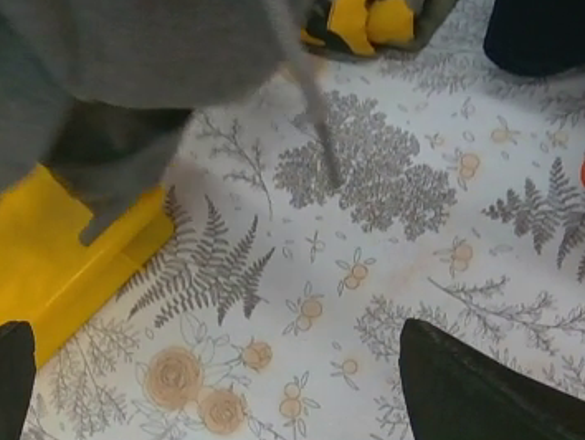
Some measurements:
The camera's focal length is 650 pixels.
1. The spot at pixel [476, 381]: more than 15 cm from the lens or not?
No
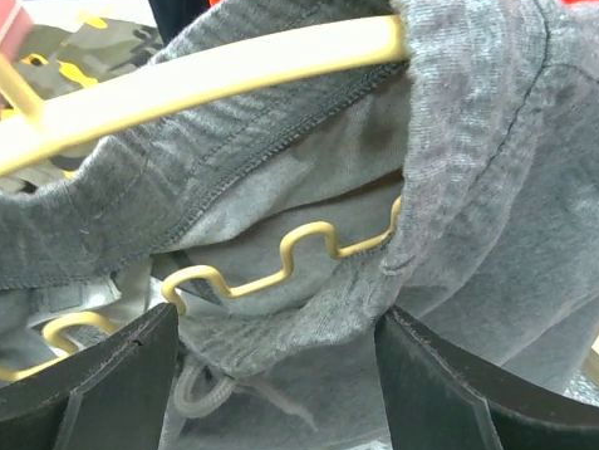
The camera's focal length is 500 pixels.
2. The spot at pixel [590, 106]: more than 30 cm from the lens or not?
No
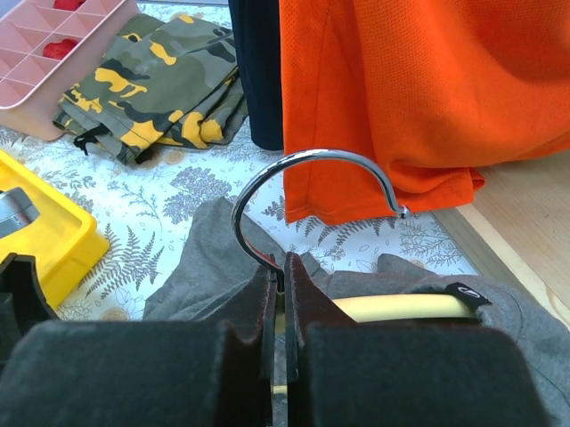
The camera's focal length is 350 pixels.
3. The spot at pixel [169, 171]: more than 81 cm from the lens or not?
No
